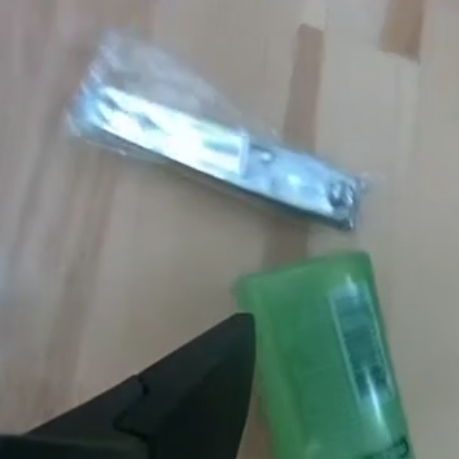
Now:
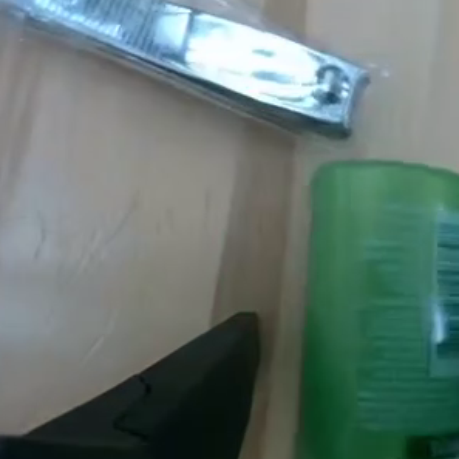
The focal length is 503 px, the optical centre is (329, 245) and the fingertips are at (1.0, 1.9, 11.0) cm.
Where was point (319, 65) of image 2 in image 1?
[333, 180]
